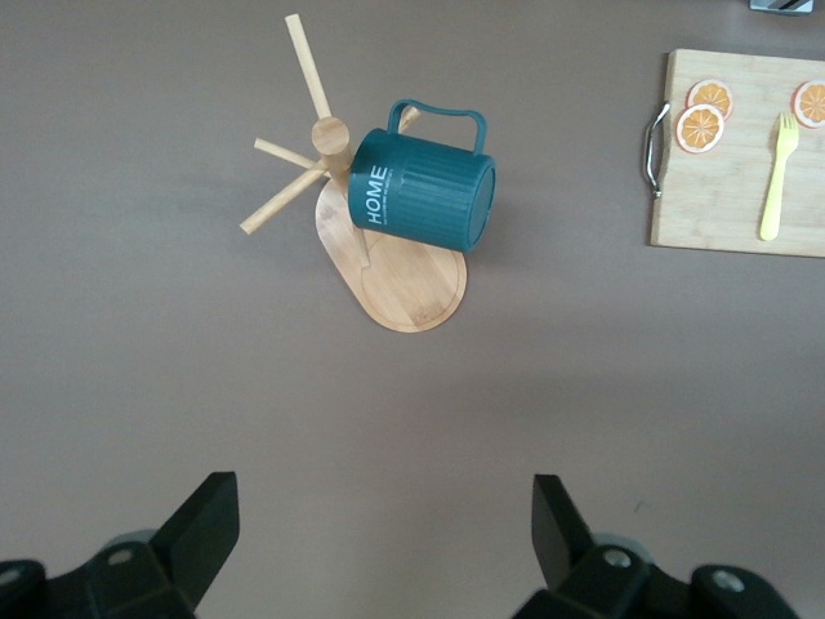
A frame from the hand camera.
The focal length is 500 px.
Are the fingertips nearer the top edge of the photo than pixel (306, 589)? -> Yes.
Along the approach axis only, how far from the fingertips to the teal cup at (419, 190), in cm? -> 21.2 cm ahead.
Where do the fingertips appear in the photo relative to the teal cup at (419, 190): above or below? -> In the photo, the fingertips are below the teal cup at (419, 190).
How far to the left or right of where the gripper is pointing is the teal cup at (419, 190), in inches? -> That's 0.5 in to the right.
